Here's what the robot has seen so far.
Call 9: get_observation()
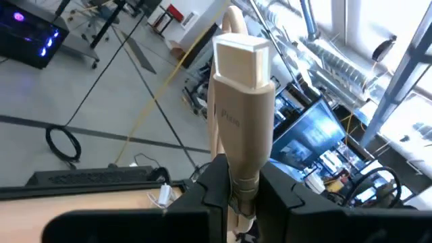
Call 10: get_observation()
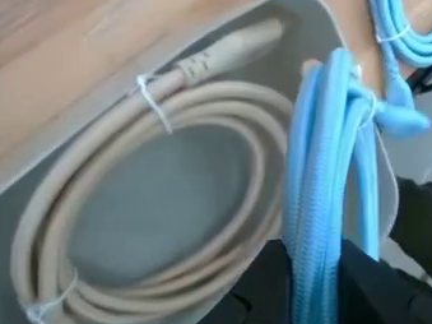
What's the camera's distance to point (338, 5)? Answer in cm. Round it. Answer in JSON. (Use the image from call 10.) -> {"result_cm": 27}
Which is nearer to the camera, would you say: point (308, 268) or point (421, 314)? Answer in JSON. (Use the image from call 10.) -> {"result": "point (421, 314)"}
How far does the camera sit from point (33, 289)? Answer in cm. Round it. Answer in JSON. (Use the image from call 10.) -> {"result_cm": 19}
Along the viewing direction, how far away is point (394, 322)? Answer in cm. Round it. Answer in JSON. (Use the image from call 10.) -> {"result_cm": 6}
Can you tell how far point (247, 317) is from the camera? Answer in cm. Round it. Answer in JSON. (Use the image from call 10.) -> {"result_cm": 6}
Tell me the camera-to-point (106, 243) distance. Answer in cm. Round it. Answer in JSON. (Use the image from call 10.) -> {"result_cm": 22}
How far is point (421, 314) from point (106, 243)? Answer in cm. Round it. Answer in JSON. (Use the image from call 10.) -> {"result_cm": 19}
